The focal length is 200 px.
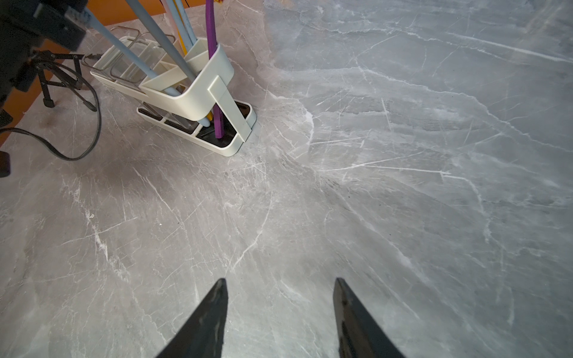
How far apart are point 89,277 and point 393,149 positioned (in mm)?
433

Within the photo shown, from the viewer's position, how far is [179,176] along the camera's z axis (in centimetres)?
30.6

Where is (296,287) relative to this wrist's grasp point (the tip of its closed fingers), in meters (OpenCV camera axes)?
(0.016, 0.059, 0.115)

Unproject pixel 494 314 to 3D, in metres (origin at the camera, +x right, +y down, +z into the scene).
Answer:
(0.179, 0.109, 0.168)

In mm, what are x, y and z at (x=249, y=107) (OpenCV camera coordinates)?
(-47, -94, 302)

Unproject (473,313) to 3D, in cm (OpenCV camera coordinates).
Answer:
(16.4, 11.1, 17.1)

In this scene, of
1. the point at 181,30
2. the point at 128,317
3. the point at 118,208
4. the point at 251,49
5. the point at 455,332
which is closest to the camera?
the point at 455,332

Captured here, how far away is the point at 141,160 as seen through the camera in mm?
339

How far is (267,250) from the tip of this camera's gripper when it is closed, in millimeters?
141

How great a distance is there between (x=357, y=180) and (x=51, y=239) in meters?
0.472

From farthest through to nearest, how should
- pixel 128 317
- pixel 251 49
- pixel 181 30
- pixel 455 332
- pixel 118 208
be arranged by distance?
pixel 251 49 → pixel 118 208 → pixel 128 317 → pixel 181 30 → pixel 455 332

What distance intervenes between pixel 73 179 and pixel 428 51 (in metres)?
0.616

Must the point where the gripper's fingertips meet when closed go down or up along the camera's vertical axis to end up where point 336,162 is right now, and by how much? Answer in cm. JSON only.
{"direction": "up", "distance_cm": 6.5}

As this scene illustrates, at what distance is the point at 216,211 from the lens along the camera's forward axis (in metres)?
0.267

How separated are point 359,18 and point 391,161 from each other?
0.260 meters

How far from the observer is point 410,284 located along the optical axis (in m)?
0.189

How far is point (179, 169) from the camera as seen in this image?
31.1cm

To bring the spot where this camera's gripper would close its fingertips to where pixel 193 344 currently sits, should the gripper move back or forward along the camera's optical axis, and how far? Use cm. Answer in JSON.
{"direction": "back", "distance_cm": 3.4}

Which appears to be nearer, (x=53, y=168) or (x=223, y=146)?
(x=223, y=146)

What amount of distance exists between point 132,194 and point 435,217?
40.4 centimetres

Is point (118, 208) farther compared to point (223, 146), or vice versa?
point (118, 208)

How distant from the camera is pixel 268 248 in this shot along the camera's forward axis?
0.233 meters

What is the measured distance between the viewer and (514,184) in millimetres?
199

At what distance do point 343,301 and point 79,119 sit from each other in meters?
0.602

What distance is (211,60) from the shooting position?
0.208 metres

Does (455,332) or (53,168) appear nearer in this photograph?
(455,332)

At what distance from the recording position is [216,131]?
28.4 centimetres
